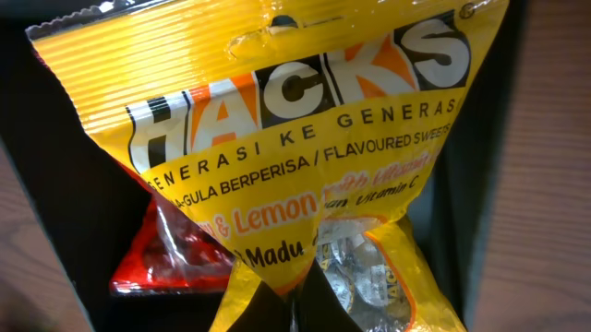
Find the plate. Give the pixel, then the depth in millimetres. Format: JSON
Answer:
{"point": null, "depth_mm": null}
Estimate the distance from the camera to the red packet at column 176, row 258. [millimetres] Format: JSON
Answer:
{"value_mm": 171}
Distance of the surface at column 176, row 312 from the lens? [millimetres] Format: JSON
Answer:
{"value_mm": 189}
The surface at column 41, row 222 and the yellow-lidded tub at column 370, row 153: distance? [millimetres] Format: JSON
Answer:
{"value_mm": null}
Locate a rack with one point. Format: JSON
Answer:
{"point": null}
